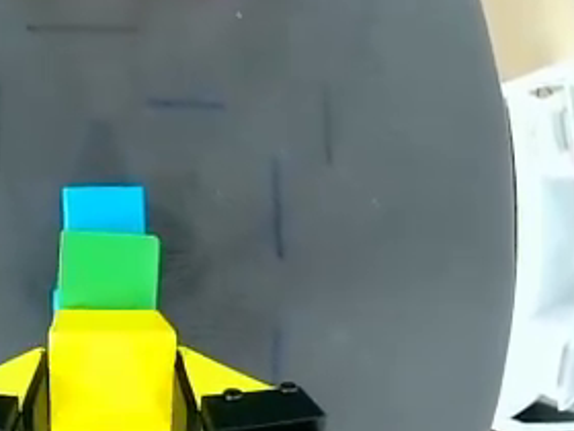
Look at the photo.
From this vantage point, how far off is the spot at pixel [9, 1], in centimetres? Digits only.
15.2

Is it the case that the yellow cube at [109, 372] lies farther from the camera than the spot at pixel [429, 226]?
No.

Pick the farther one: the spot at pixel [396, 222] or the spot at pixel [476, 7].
spot at pixel [476, 7]

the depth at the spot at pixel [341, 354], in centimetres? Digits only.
22.3

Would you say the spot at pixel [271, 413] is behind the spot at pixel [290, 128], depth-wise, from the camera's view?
No.

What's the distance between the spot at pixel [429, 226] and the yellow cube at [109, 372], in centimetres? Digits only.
21.0

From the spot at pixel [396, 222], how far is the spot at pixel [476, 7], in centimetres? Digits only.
20.1

